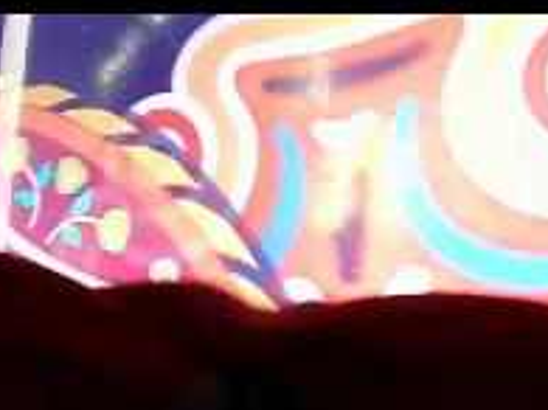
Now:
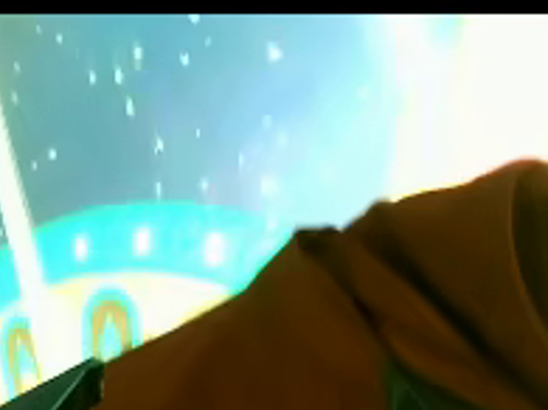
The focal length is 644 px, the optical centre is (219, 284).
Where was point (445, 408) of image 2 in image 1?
on the gripper
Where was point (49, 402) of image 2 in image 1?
on the gripper
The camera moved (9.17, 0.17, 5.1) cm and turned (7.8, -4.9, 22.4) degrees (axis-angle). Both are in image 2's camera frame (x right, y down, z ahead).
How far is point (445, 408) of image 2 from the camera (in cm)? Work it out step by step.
Same point in image 1: it moves with the camera, so can't triangulate
Depth ~ 13.5 cm
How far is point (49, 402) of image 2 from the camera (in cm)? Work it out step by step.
Same point in image 1: it moves with the camera, so can't triangulate
Depth ~ 13.7 cm
